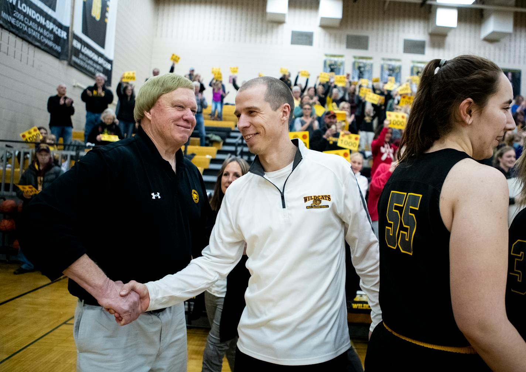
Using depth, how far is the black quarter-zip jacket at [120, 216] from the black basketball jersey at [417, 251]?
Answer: 0.91 m or so.
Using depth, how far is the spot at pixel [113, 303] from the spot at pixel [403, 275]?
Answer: 0.82 m or so.
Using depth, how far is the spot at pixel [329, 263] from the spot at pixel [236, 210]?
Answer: 0.35 m or so.
